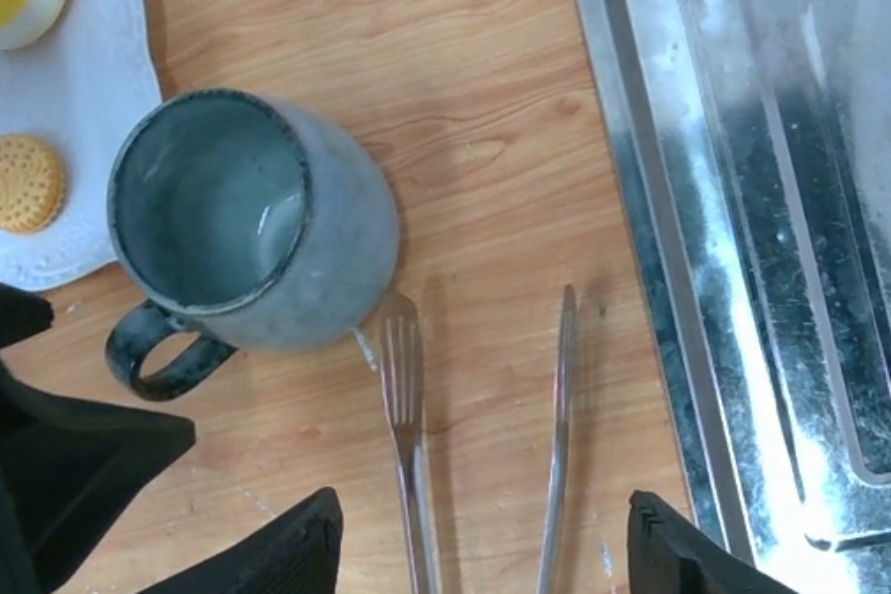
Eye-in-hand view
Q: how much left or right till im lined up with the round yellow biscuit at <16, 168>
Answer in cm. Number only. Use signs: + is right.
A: -23.8
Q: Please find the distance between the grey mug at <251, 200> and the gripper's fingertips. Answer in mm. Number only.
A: 233
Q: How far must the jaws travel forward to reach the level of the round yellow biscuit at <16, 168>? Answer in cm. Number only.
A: 24.5
